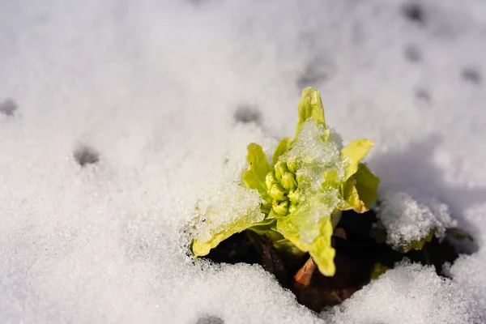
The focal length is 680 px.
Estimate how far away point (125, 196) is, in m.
0.288
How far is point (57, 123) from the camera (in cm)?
30.4
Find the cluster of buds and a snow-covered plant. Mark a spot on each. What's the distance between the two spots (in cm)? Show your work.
Cluster of buds: at (283, 187), depth ~ 26.3 cm
Snow-covered plant: at (292, 191), depth ~ 26.2 cm
Offset across the image ~ 0.4 cm
Depth offset = 26.3 - 26.2 = 0.1 cm
Total distance = sqrt(offset across the image**2 + depth offset**2) = sqrt(0.4**2 + 0.1**2) = 0.4 cm
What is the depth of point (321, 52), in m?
0.339
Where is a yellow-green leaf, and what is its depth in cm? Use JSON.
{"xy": [257, 170], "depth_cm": 26.6}
